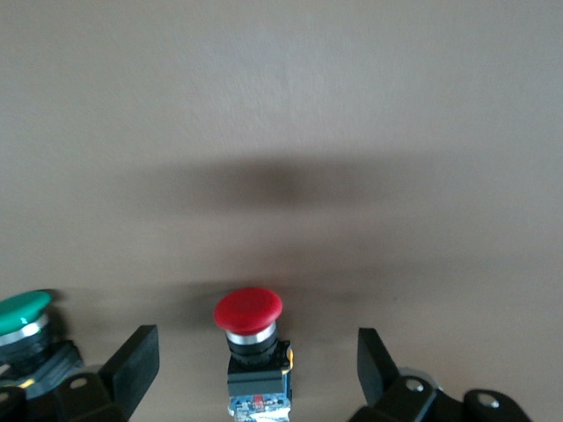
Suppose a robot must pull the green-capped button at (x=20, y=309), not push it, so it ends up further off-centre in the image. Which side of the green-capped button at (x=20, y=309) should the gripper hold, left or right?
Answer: left
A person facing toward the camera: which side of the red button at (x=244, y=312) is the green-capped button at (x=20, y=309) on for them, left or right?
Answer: right
